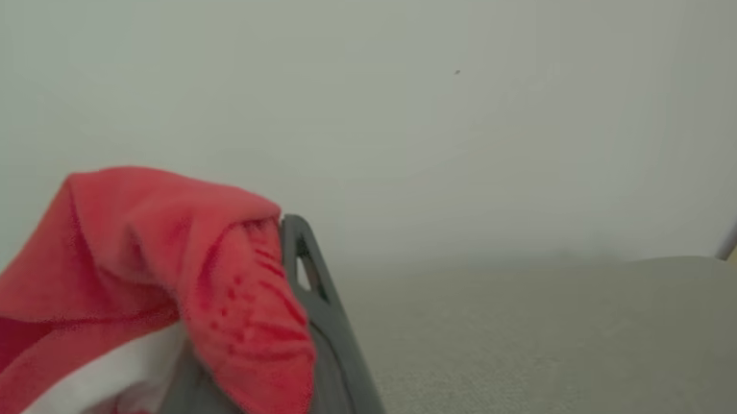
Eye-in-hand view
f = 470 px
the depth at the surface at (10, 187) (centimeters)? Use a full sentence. The camera depth at the surface at (10, 187) is 36.0 centimetres.
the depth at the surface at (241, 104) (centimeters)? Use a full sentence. The camera depth at the surface at (241, 104) is 41.5 centimetres.
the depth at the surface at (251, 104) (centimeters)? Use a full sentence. The camera depth at the surface at (251, 104) is 41.9 centimetres.
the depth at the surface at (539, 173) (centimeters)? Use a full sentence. The camera depth at the surface at (539, 173) is 61.2 centimetres.
